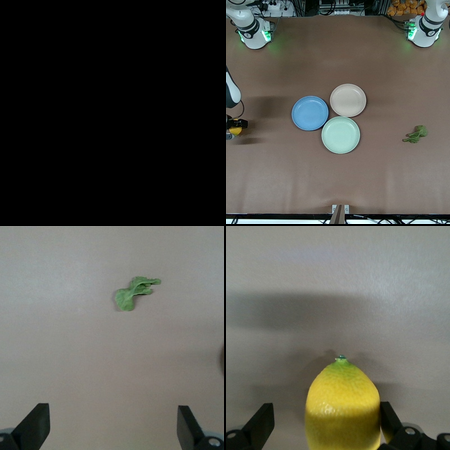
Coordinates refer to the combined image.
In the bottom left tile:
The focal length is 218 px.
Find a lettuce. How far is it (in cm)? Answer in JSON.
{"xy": [136, 292], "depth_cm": 58.5}
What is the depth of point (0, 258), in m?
0.61
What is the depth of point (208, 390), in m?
0.65
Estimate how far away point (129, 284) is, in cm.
61.0
